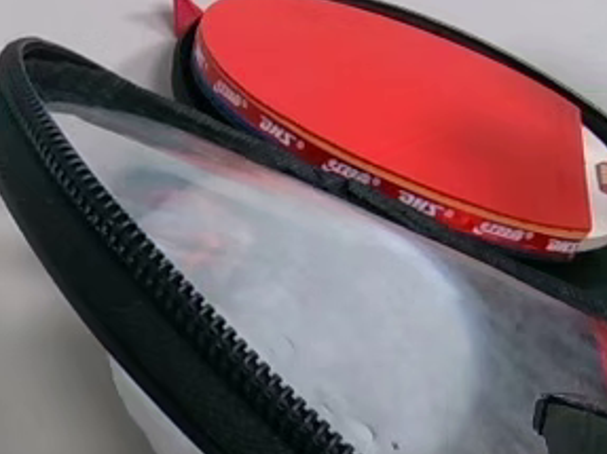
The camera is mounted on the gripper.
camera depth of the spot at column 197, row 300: 86 mm
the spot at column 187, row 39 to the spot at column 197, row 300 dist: 217 mm
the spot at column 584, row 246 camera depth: 267 mm
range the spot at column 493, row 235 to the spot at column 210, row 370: 179 mm
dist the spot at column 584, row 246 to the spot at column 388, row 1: 168 mm
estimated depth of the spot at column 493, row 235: 252 mm
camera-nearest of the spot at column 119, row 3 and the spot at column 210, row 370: the spot at column 210, row 370
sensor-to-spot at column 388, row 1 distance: 389 mm
